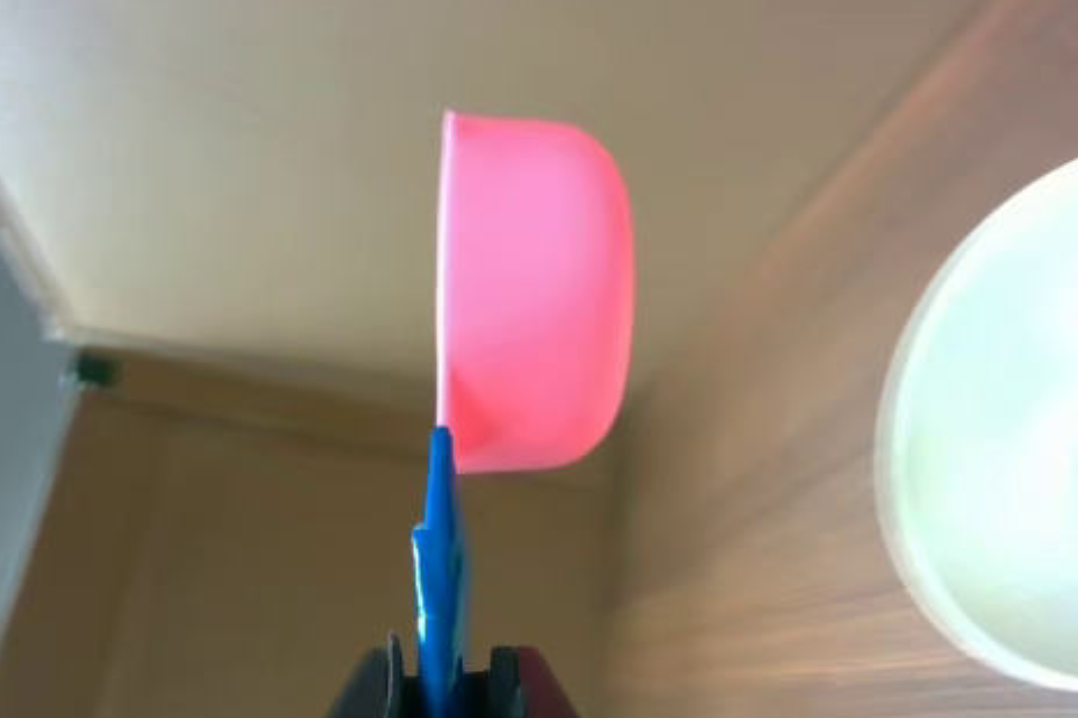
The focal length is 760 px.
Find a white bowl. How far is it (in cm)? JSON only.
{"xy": [1046, 396], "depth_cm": 29.2}
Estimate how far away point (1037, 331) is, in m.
0.29
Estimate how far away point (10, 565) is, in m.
2.07
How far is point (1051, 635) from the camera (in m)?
0.25
